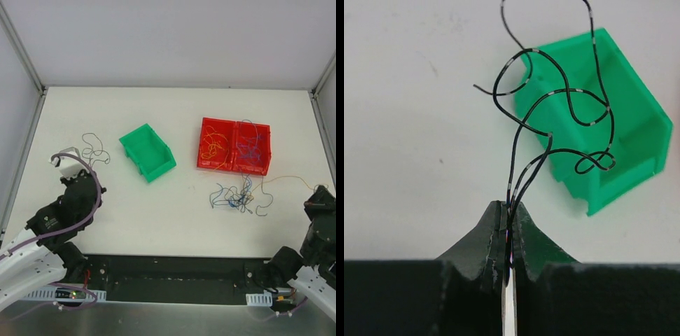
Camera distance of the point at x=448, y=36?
39.7 cm
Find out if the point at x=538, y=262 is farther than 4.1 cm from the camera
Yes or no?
yes
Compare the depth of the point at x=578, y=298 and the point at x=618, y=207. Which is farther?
the point at x=618, y=207
